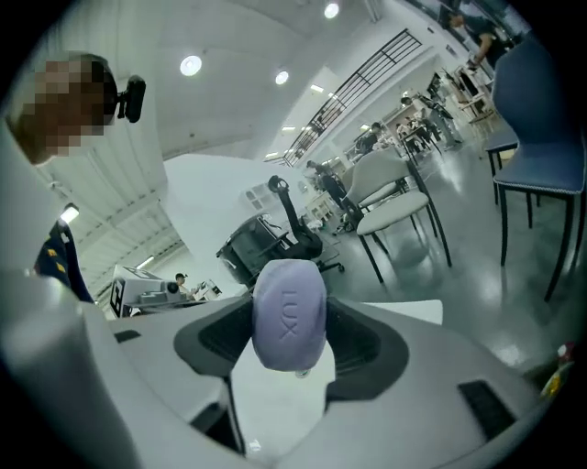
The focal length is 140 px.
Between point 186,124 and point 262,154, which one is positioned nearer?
point 186,124

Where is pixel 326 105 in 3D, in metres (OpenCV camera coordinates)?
(1.327, -4.915, 4.207)

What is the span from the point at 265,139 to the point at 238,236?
5.82m

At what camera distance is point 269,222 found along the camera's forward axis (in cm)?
193.9

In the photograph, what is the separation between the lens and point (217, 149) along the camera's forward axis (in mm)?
4924

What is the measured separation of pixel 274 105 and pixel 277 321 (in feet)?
21.50

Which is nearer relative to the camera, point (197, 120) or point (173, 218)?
point (173, 218)

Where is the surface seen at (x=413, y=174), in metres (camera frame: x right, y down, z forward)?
(0.698, -0.329, 0.612)

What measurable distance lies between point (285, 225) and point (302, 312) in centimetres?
211.8

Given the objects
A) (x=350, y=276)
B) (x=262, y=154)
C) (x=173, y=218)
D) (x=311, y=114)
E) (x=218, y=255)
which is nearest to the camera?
(x=350, y=276)

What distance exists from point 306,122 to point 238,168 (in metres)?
4.01

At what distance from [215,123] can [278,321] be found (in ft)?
19.81

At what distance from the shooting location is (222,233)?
240.4 centimetres

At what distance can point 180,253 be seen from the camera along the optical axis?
3560mm

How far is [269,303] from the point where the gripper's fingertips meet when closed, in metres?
0.02

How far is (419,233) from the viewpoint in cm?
93.6

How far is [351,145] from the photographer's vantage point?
475.3 centimetres

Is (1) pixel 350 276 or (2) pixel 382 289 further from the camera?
(1) pixel 350 276

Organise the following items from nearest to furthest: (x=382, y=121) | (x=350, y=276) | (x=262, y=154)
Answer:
(x=350, y=276) < (x=382, y=121) < (x=262, y=154)

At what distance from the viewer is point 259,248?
1666mm

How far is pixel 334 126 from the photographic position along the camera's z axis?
4243 mm

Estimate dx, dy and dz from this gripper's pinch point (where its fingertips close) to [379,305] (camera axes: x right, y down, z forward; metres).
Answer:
(0.195, 0.107, 0.141)

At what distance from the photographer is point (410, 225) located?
3.619 feet

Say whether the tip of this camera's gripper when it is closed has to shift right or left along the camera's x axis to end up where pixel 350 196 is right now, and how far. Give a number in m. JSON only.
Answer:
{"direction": "right", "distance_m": 0.438}

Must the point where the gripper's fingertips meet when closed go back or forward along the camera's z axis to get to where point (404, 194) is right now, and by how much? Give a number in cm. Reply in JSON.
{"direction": "forward", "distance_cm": 62.2}

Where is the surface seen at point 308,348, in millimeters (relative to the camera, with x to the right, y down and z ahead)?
(11, 76, 73)

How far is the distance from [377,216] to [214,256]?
196.5 centimetres
